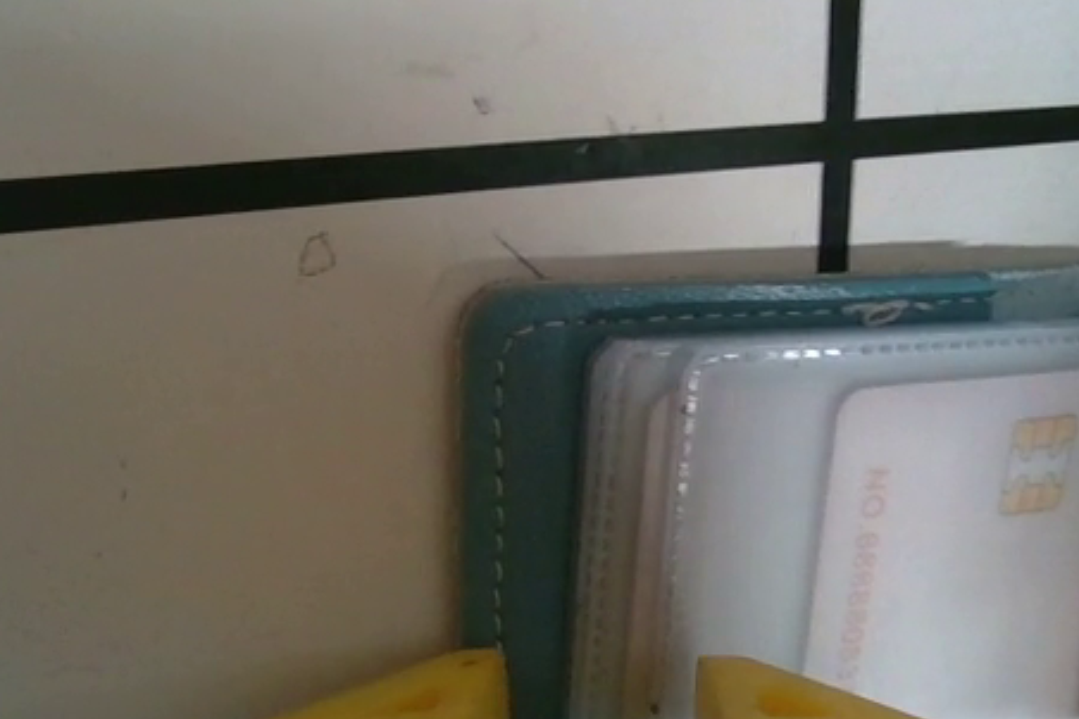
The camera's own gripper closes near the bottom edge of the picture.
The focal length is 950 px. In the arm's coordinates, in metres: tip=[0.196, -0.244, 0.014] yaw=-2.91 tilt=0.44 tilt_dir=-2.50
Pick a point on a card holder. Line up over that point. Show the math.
Card holder: at (487, 494)
Spot straight below the gripper: (600, 695)
Offset right in the picture ≈ -0.009 m
Offset up in the picture ≈ 0.022 m
Picture right, in the arm's axes = (cos(yaw), sin(yaw)) = (cos(-2.91), sin(-2.91)) = (-0.973, -0.230)
Picture up, in the arm's axes = (-sin(yaw), cos(yaw)) = (0.230, -0.973)
Move = offset right * picture right + offset up * picture up = -0.009 * (-0.973, -0.230) + 0.022 * (0.230, -0.973) = (0.014, -0.019) m
Goal = tip + move = (0.196, -0.244) + (0.014, -0.019) = (0.210, -0.263) m
Distance to move = sqrt(0.014^2 + (-0.019)^2) = 0.024 m
Already lined up (within 0.02 m)? 0.024 >= 0.02, so no
